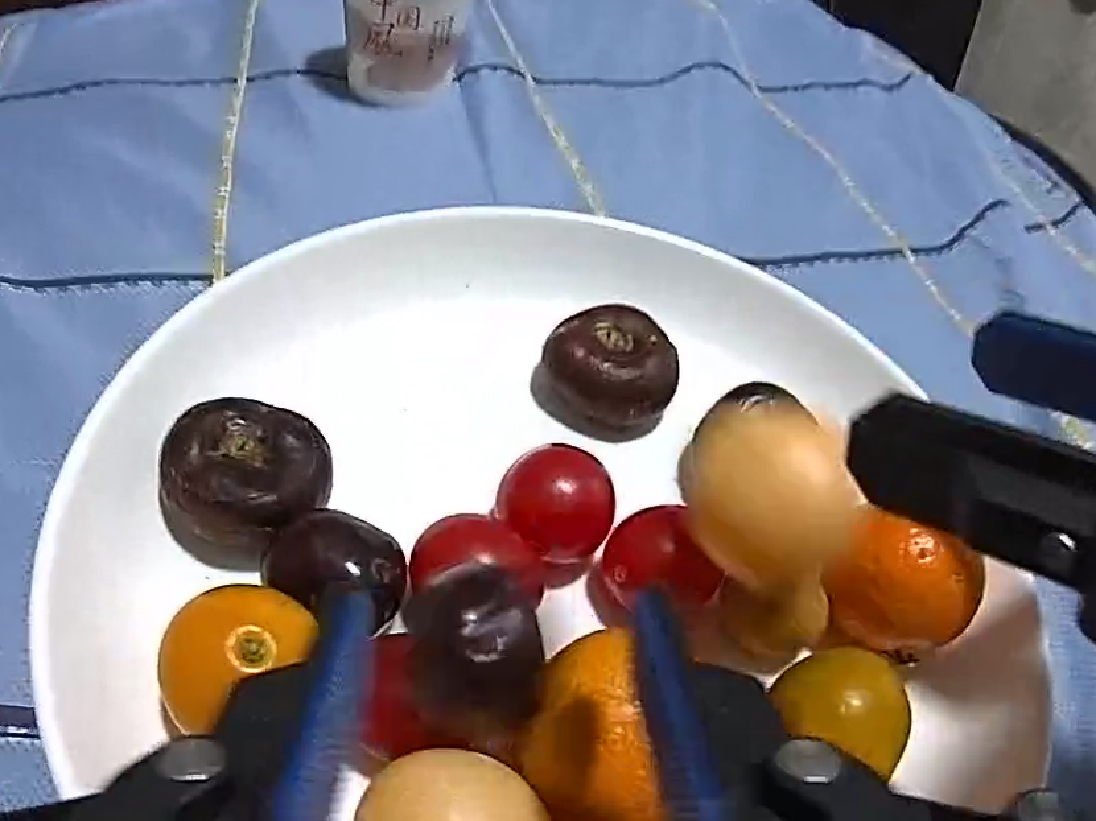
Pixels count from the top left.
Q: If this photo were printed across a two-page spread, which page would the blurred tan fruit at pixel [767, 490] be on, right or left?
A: right
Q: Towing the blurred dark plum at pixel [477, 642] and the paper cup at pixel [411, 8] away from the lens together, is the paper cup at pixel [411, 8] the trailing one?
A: no
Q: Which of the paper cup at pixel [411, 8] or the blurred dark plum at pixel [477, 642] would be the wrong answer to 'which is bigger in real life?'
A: the blurred dark plum
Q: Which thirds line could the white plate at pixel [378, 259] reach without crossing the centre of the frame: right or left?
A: left
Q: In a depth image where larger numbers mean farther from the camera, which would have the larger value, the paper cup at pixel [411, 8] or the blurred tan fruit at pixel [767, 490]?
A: the paper cup
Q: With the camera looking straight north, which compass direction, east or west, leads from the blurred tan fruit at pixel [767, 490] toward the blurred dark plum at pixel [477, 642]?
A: west
